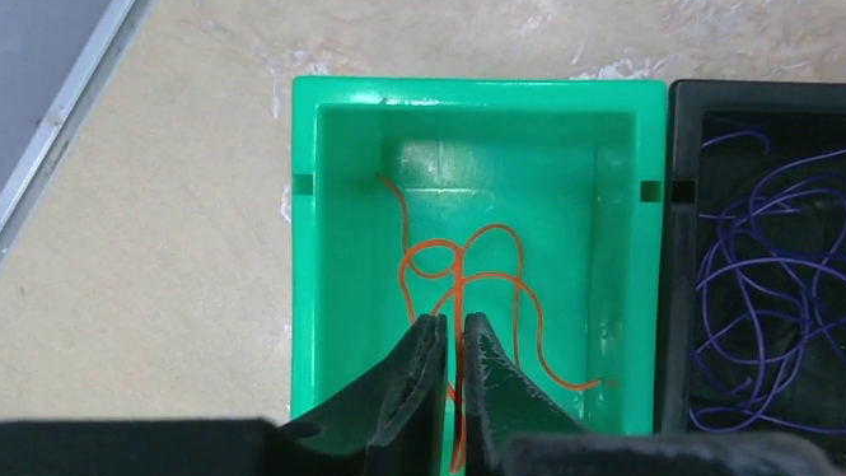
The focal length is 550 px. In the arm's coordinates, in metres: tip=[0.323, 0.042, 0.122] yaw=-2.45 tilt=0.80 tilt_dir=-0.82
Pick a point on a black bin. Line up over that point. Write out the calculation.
Black bin: pixel (822, 110)
Going straight down, the gripper lands at: (479, 280)
Error right in the image ≈ 0.110 m
Error up in the image ≈ 0.064 m
Image right, in the arm's axes = (cos(yaw), sin(yaw)) = (cos(-2.45), sin(-2.45)) = (-0.770, -0.638)
Image up, in the arm's axes = (-sin(yaw), cos(yaw)) = (0.638, -0.770)
Move = error right × image right + error up × image up = 0.110 × (-0.770, -0.638) + 0.064 × (0.638, -0.770) = (-0.044, -0.119) m
Goal = tip + move = (0.323, 0.042) + (-0.044, -0.119) = (0.279, -0.077) m
Distance to move = √((-0.044)² + (-0.119)²) = 0.127 m
Lined up already (within 0.02 m)? 0.127 ≥ 0.02, so no
